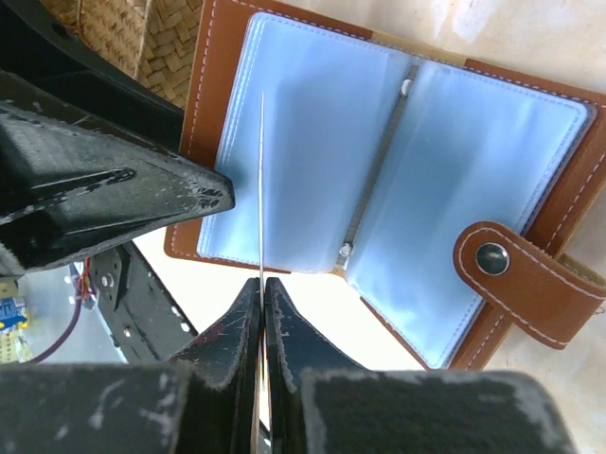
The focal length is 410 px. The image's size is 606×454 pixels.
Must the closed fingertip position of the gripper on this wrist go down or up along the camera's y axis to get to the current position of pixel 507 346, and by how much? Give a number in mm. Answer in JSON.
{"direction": "down", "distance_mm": 22}

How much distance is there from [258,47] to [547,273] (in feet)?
0.346

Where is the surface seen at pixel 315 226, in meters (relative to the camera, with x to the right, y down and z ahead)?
(0.005, 0.000, 0.158)

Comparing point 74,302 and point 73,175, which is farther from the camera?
point 74,302

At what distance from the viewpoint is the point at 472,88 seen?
12.9cm

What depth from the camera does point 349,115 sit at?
0.141m

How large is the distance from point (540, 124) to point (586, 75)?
28 mm

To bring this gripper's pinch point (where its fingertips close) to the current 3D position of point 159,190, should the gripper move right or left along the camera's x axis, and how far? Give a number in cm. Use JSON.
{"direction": "left", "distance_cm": 3.6}

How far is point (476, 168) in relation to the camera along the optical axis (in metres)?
0.129

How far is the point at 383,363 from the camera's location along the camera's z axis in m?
0.190

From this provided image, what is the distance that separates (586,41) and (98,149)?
0.152m

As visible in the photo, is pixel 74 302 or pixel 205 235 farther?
pixel 74 302

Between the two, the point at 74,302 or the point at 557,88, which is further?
the point at 74,302

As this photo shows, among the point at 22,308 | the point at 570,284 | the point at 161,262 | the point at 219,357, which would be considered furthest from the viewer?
the point at 22,308

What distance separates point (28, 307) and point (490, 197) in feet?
2.622

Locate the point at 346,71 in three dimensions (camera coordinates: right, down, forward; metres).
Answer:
(0.014, -0.051, 0.134)

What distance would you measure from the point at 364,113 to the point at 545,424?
12.1 cm

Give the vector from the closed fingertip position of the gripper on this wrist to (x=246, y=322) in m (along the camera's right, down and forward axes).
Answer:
(0.000, 0.002, -0.050)

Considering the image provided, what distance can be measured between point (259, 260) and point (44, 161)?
0.270ft

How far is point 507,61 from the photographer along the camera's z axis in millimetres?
140

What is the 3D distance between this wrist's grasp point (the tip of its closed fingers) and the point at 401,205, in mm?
57

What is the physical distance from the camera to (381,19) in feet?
0.554

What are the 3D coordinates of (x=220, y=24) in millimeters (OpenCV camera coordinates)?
(-27, -65, 129)

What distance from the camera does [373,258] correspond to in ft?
0.521

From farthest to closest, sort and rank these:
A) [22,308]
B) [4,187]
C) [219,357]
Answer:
[22,308], [4,187], [219,357]

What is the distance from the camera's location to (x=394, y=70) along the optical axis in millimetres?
136

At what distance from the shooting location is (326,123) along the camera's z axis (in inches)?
5.57
